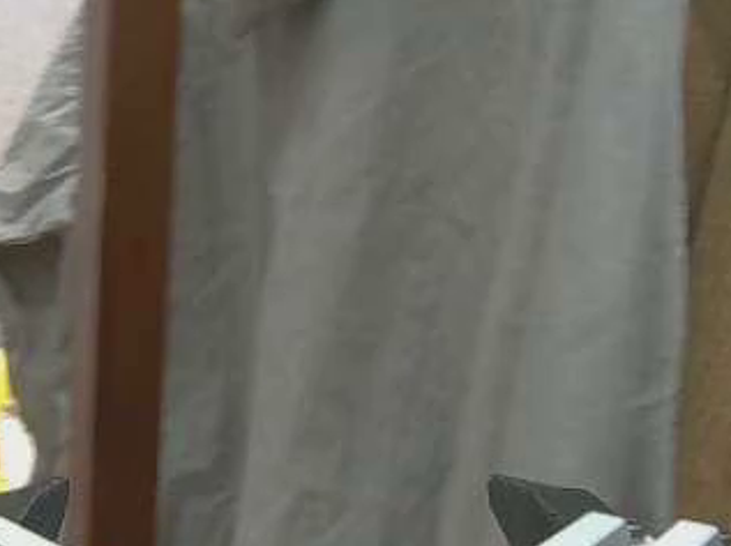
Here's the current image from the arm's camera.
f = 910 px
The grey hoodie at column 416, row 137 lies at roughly 307 mm from the camera.
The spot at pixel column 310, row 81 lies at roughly 330 mm from the camera.
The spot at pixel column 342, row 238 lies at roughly 320 mm from the camera.
